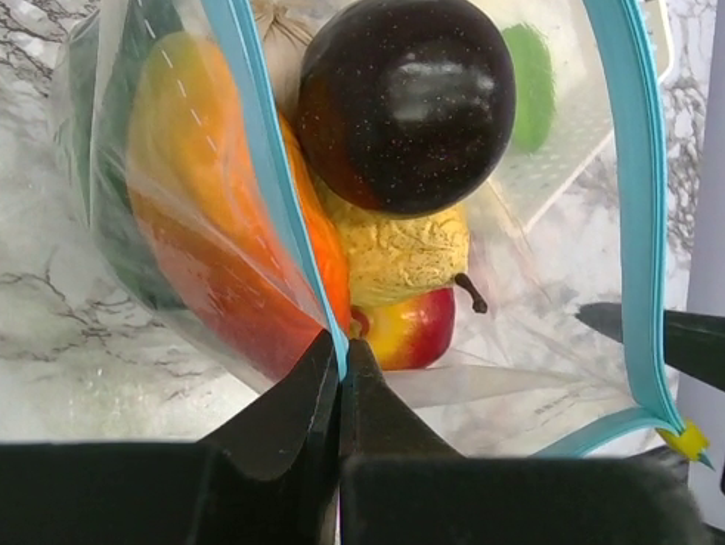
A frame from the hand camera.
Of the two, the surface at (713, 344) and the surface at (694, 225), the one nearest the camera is the surface at (713, 344).
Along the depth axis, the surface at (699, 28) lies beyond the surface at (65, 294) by 466 mm.
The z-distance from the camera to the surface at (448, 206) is 169 mm.
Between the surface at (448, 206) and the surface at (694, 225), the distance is 773 mm.
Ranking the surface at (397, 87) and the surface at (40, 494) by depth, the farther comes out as the surface at (397, 87).
